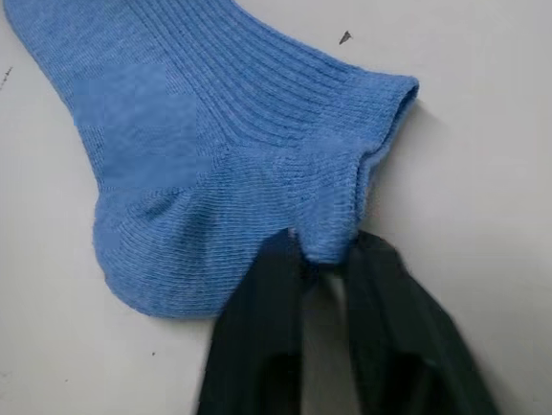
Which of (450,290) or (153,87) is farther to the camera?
(153,87)

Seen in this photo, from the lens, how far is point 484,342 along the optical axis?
87 mm

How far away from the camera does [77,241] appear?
122 mm

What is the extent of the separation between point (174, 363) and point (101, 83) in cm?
10.5

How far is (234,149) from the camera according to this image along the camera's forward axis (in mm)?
113

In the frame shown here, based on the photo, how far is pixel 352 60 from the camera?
0.12 meters

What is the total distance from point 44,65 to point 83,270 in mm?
97

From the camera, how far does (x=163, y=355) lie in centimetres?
10.1

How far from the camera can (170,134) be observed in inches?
4.79

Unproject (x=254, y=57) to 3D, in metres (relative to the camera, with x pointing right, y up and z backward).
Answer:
(-0.007, 0.051, -0.127)

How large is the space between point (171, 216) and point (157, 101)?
0.05 meters

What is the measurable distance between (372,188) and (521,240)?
40mm

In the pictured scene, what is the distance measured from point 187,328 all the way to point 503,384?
7.8 centimetres

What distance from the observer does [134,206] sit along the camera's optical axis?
0.343 feet

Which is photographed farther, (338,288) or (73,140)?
(73,140)

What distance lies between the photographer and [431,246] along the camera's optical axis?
0.314 ft

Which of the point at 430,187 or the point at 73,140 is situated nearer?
the point at 430,187

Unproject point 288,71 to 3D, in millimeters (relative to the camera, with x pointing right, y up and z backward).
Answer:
(4, 44, -119)

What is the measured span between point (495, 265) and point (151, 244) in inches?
3.43

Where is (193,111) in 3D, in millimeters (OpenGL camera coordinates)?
(-27, 32, -124)

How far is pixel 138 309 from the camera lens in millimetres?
99
